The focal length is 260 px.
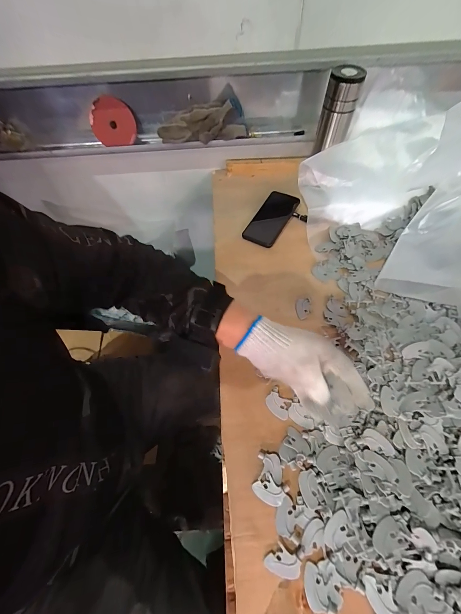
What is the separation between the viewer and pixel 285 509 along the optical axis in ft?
1.129

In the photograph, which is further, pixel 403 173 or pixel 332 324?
pixel 403 173

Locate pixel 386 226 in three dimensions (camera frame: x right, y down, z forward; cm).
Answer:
(35.4, -18.2, 58.6)

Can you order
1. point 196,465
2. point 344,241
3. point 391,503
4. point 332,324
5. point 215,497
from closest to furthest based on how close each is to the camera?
point 391,503, point 332,324, point 344,241, point 215,497, point 196,465

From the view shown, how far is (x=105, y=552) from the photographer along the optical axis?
368 mm

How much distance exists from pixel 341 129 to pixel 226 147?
0.881 ft

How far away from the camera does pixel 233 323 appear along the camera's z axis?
336 millimetres

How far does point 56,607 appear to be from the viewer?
1.117ft

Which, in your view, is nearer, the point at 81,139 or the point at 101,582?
the point at 101,582

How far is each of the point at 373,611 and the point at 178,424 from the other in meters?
0.378

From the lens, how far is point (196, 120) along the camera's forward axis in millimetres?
616

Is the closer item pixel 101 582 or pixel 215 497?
pixel 101 582

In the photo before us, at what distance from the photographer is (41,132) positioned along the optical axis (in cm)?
64.9

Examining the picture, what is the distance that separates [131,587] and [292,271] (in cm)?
56.6

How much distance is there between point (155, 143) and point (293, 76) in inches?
16.85

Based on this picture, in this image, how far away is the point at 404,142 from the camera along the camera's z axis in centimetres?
62.0

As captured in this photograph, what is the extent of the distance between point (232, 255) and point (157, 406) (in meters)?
0.351

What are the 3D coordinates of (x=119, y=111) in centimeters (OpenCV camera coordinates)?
(-25.5, -44.9, 59.7)

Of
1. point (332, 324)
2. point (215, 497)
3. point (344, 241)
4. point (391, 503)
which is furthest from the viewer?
point (215, 497)

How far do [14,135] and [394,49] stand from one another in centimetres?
85.8

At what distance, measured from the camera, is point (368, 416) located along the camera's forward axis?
39.0 centimetres

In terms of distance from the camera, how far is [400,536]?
12.46 inches

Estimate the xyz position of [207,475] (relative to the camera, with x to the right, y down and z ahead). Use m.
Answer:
(-0.063, 0.467, 0.708)
